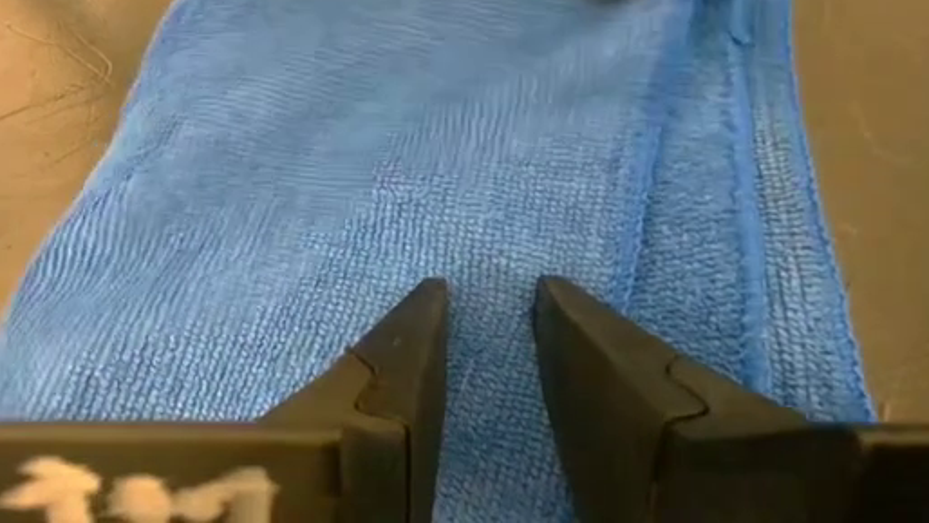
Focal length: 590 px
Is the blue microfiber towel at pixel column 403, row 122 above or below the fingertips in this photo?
above
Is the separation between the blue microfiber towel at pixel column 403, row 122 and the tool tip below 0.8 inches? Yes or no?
no
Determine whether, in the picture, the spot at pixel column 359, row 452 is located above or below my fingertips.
below
